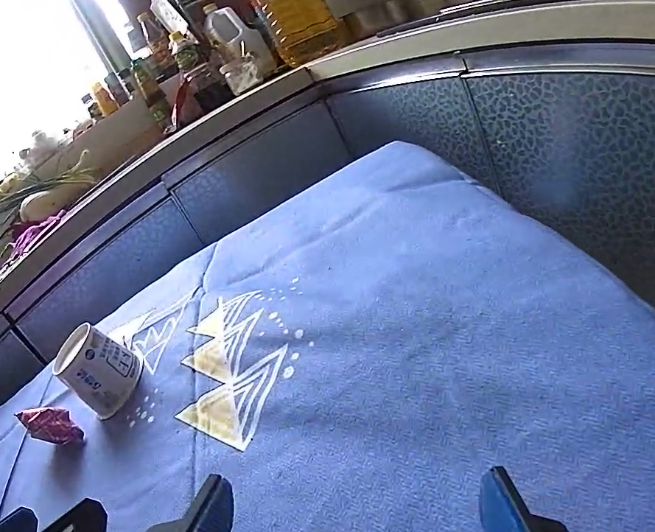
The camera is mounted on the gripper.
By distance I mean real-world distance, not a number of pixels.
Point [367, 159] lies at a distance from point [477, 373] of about 33 centimetres.
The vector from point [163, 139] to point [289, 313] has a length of 103 centimetres.
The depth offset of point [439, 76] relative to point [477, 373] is 45 centimetres.
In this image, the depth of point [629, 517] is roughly 11 centimetres.
